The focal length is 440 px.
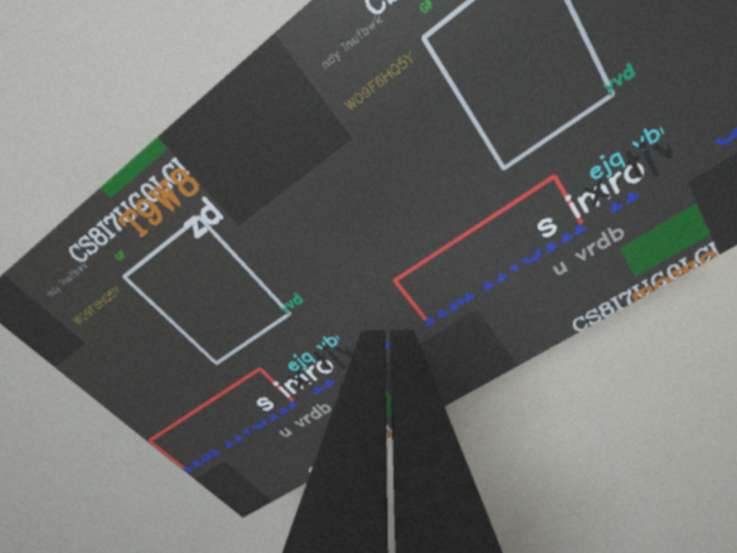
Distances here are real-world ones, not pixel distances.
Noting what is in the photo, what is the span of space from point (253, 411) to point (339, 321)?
0.055 m

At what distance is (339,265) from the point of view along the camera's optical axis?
15.2 cm

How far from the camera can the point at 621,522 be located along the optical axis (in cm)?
30.3

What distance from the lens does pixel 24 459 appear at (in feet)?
0.972

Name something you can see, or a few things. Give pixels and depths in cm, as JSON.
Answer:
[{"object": "box", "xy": [418, 188], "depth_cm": 14.0}]

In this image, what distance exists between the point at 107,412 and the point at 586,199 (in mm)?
289

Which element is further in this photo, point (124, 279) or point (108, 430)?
point (108, 430)

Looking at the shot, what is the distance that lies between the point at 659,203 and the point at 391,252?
0.089 m

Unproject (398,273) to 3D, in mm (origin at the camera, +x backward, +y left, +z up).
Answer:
(-153, -11, 1)

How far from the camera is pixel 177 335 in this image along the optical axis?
0.549 ft

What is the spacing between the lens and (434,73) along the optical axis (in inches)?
4.95

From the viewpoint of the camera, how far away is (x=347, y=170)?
0.139 m

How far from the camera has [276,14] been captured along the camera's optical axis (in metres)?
0.183

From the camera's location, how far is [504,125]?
0.131 meters

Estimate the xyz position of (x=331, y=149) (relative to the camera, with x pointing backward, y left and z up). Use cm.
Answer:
(-13.6, 1.1, 4.0)

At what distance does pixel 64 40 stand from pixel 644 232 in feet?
0.795
